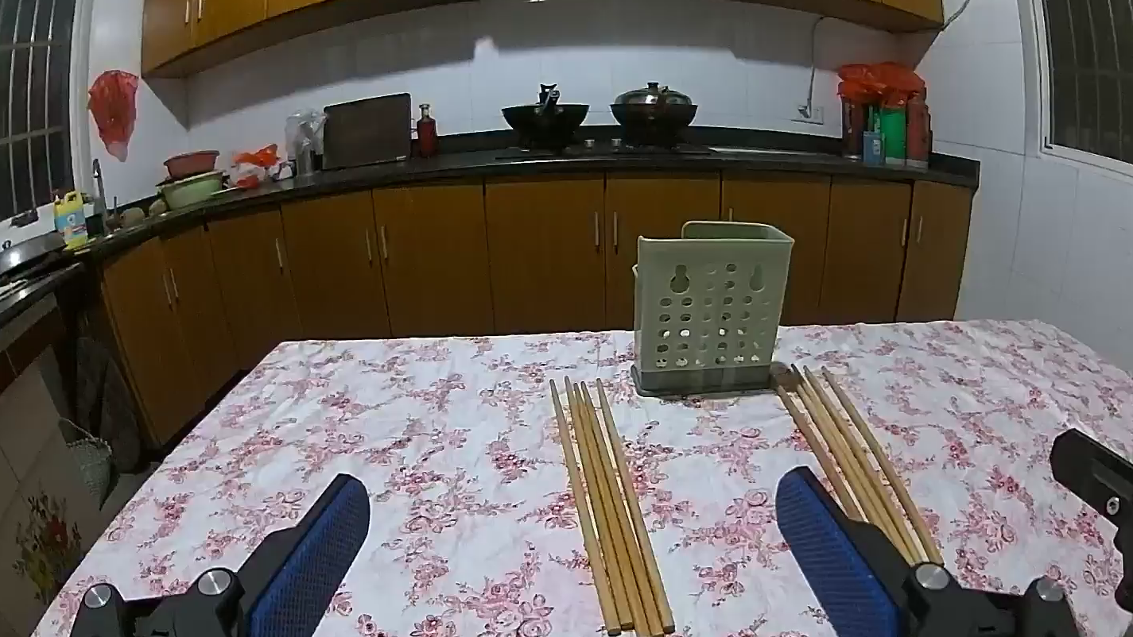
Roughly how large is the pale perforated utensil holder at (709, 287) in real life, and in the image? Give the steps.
Actual size ≈ 15.7 cm
Edges: (711, 391), (714, 222)
Apparent size = √((714 - 711)² + (391 - 222)²) = 169 px
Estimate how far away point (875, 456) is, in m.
0.330
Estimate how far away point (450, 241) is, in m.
1.548
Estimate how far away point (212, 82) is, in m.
1.742
